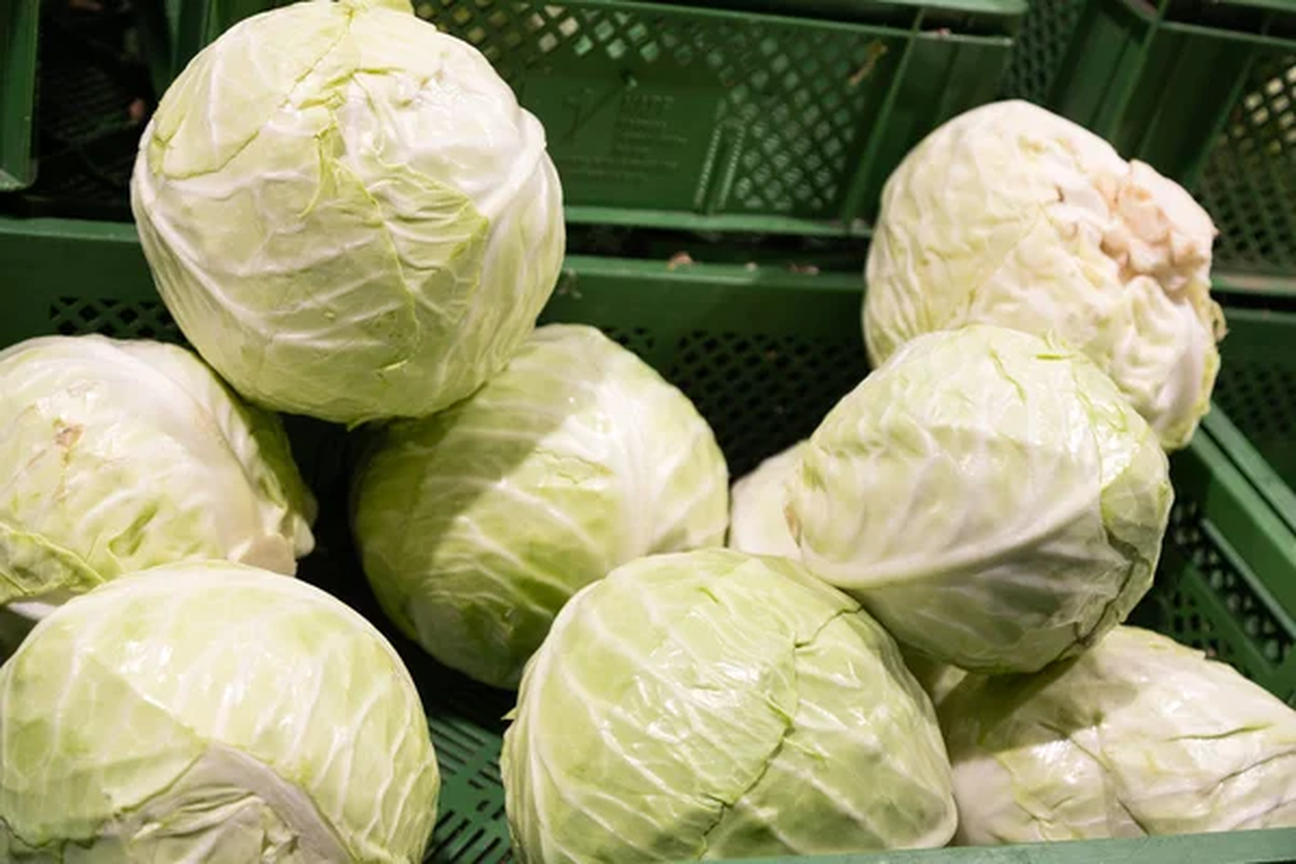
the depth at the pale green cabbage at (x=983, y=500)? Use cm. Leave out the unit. 89
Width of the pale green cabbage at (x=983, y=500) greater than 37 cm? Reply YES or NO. NO
